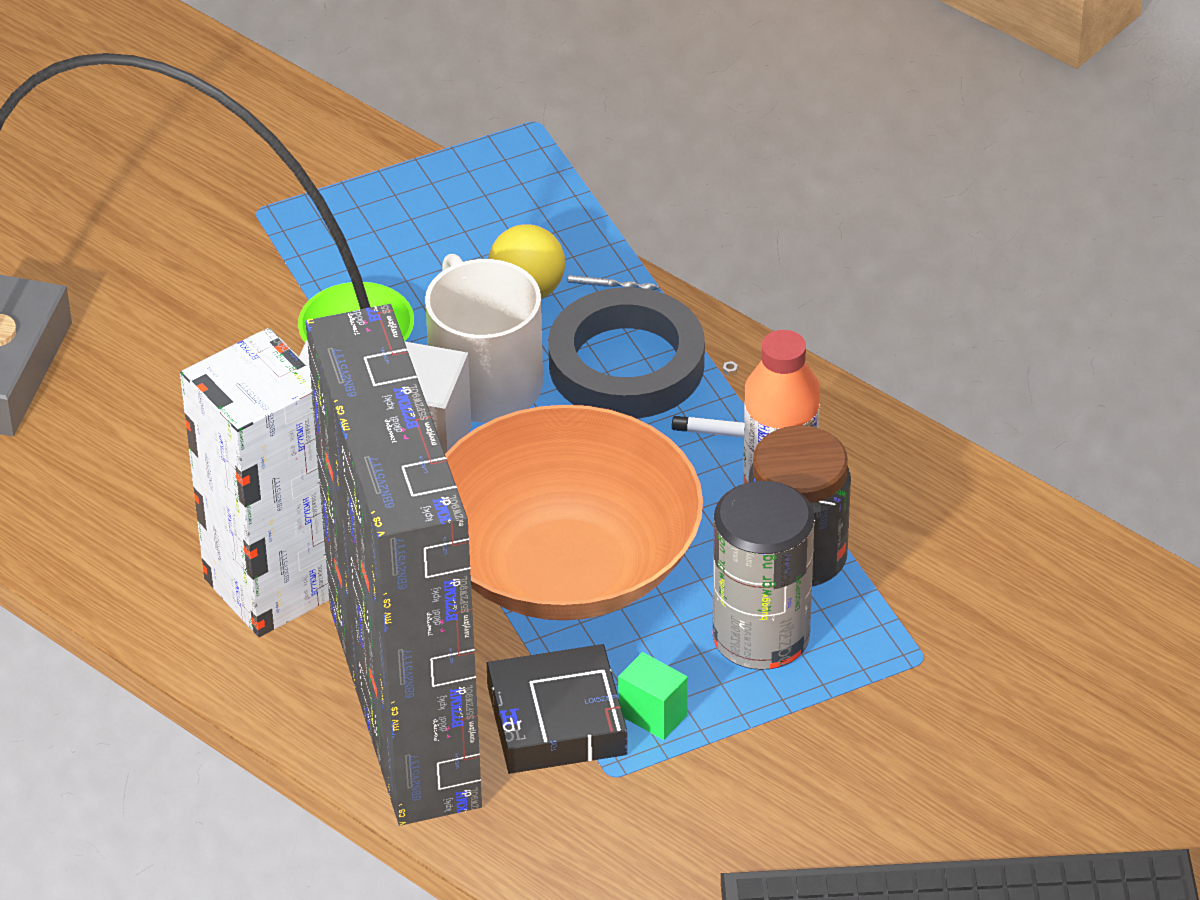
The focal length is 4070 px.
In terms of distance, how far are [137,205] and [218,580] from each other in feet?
1.36

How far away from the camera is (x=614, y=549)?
2811 millimetres

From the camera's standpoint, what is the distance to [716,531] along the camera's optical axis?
2.67m

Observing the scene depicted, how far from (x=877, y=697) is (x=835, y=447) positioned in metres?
0.17

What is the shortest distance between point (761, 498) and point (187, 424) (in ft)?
1.25

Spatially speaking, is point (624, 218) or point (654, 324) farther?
point (624, 218)

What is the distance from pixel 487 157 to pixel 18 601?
54.8cm

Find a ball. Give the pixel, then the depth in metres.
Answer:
[532,254], 2.955 metres

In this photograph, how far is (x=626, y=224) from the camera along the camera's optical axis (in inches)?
163.31

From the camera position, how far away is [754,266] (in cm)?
410.1

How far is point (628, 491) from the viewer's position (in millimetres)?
2829

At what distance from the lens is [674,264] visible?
4.11m

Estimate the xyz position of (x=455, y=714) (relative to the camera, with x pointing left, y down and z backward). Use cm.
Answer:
(9.2, 16.8, -258.4)

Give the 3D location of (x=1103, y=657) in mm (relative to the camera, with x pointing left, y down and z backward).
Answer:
(-339, 140, -2743)

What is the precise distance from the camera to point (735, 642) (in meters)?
2.72

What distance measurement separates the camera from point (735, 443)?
9.477 feet

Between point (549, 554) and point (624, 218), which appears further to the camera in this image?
point (624, 218)

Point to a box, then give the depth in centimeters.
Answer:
(396,562), 247.2 centimeters

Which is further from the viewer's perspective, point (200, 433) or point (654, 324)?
point (654, 324)
